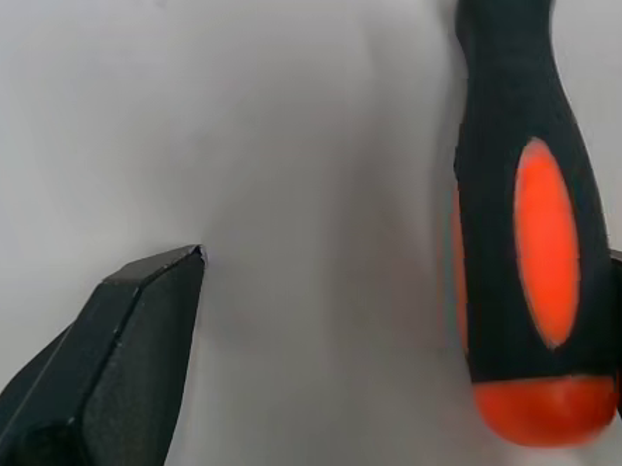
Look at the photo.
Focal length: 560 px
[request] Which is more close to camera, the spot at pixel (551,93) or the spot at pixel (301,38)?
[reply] the spot at pixel (551,93)
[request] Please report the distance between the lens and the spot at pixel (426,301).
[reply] roughly 0.10 m
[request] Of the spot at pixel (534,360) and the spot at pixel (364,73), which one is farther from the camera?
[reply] the spot at pixel (364,73)
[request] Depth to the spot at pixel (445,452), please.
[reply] roughly 0.09 m
